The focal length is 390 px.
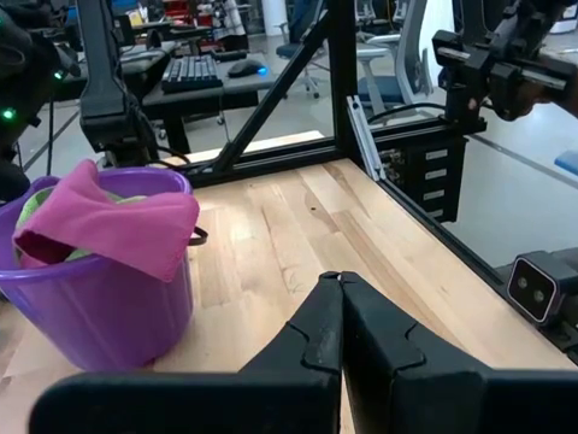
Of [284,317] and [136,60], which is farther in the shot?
[136,60]

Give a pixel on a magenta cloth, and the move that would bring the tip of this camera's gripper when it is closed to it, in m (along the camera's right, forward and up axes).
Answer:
(113, 223), offset (-0.125, 0.141, 0.016)

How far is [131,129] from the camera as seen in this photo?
0.58 meters

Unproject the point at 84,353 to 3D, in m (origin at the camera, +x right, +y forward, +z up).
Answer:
(-0.156, 0.301, -0.105)

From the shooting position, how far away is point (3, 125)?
388 millimetres

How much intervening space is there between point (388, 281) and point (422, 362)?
1.149 ft

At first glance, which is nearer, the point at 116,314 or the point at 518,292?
the point at 116,314

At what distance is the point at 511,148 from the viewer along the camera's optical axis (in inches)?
103.77

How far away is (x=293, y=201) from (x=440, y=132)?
33.4 centimetres

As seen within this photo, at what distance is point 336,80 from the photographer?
2.060ft

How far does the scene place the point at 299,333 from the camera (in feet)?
0.23

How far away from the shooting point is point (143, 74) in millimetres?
1025

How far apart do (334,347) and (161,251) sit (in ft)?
0.70

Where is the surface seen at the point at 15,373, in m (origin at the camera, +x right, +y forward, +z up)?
(-0.243, 0.350, -0.139)

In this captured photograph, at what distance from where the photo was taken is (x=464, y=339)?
0.32 metres

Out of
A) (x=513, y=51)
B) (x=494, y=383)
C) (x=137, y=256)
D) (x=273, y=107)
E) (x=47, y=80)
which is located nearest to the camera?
(x=494, y=383)

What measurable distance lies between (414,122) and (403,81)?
1585mm

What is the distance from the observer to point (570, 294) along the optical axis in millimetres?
292
